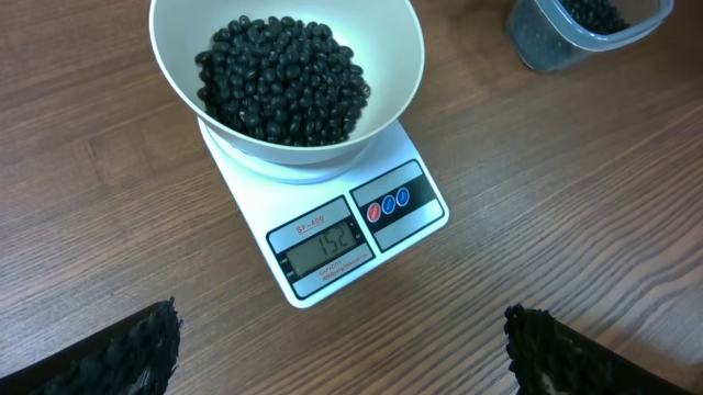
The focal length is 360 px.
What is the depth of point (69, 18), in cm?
29.6
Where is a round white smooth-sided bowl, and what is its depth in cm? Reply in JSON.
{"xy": [375, 25], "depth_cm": 27.7}
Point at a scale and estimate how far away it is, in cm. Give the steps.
Position in the image: (337, 212)
Edges: (245, 218), (404, 133)
Size in pixels = √((404 − 245)² + (218 − 133)²) = 180 px
Real size ≈ 14.9 cm
Distance = focal length × real size / size in pixels = 360 × 14.9 / 180 = 29.8 cm
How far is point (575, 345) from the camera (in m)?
0.073
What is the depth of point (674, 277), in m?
0.354
